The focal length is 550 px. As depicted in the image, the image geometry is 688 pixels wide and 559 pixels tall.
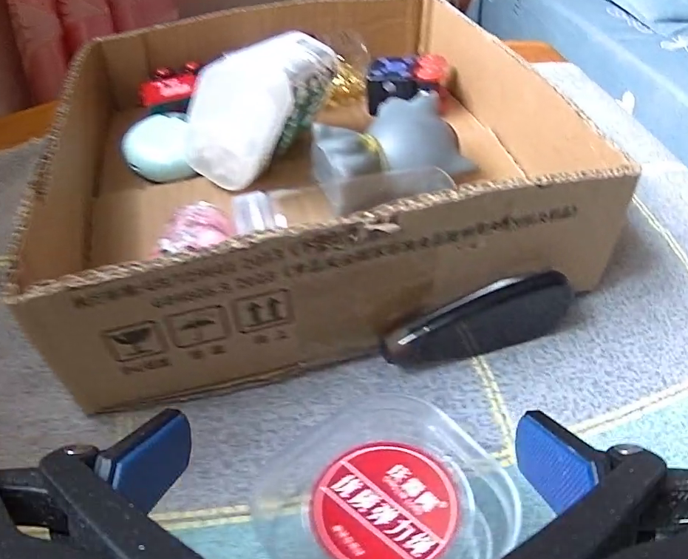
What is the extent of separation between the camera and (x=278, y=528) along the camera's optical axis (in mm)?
186

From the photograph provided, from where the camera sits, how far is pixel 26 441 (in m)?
0.203

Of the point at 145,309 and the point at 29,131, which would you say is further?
the point at 29,131

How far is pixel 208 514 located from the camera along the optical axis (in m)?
0.189

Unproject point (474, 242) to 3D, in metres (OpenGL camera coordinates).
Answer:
(0.049, 0.014, -0.203)

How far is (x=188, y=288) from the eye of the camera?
0.177 metres

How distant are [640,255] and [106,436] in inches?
11.25

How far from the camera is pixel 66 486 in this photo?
81 millimetres

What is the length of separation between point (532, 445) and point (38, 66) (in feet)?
2.200

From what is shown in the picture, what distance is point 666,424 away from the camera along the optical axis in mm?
209

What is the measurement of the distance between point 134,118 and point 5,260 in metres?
0.138

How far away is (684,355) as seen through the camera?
233 mm

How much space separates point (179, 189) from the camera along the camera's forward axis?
0.286 m

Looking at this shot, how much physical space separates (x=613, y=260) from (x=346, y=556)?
218 millimetres

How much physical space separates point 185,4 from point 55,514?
133.5 cm

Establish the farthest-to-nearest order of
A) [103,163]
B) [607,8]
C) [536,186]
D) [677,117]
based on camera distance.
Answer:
[607,8] → [677,117] → [103,163] → [536,186]

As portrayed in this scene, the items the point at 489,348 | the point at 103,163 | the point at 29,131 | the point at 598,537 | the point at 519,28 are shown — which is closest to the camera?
the point at 598,537

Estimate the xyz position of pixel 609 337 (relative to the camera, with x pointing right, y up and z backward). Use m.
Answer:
(0.127, -0.028, -0.242)

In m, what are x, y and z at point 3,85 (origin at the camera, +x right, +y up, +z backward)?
(-0.416, 0.237, -0.550)

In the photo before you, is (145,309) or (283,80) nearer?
(145,309)

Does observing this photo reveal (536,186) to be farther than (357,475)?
Yes

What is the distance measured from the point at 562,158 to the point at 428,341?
0.398 ft

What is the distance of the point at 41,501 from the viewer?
0.273 ft
